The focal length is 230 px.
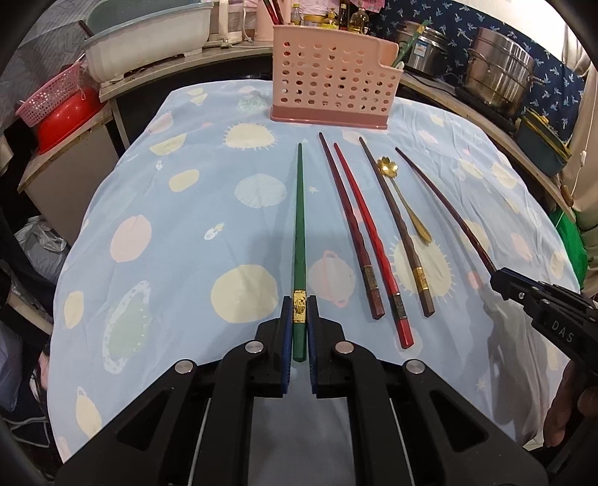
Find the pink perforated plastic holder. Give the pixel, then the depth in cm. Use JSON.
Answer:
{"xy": [333, 79], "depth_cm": 25.0}

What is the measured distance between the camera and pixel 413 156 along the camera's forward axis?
0.278 metres

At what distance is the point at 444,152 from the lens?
0.300 meters

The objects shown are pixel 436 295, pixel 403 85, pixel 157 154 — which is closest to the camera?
pixel 436 295

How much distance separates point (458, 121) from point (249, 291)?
1.874 feet

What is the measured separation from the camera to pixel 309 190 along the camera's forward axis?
21.6 cm

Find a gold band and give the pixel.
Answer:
[299, 306]

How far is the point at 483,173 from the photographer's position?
11.34 inches

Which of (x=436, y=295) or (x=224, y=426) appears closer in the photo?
(x=224, y=426)

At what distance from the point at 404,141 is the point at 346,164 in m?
0.139

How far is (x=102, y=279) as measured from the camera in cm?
13.6

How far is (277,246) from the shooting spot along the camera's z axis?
6.93 inches

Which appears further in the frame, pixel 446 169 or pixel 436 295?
pixel 446 169

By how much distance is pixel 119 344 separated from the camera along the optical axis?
0.110 meters

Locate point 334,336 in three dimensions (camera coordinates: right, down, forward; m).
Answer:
(0.014, 0.036, 0.083)

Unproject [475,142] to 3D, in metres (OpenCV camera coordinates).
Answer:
(0.367, -0.208, 0.340)

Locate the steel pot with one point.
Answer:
(497,71)

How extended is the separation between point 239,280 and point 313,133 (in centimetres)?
22.3

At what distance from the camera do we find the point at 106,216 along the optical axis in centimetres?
17.4

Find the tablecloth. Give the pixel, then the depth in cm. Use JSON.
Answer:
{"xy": [187, 209], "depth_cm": 18.7}

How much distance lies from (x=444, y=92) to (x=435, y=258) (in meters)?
0.829
